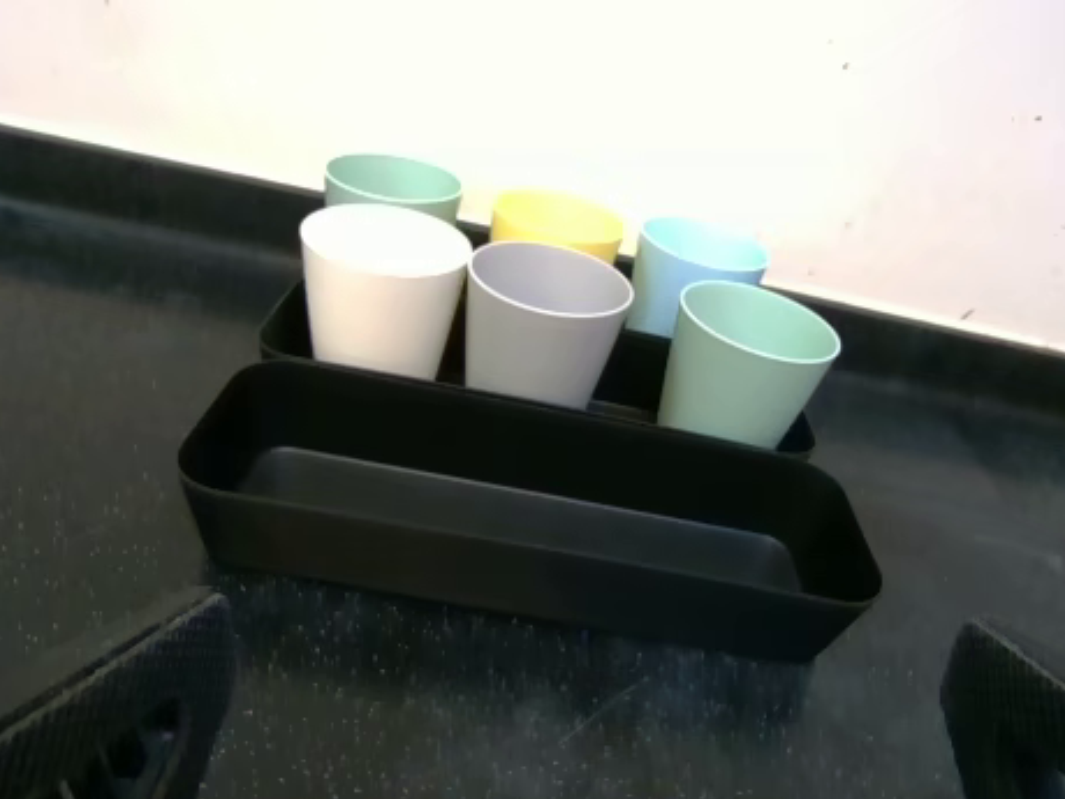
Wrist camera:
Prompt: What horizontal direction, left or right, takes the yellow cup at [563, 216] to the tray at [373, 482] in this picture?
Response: left

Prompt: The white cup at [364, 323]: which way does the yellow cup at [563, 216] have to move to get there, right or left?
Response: left

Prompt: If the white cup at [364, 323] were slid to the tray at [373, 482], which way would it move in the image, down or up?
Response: down

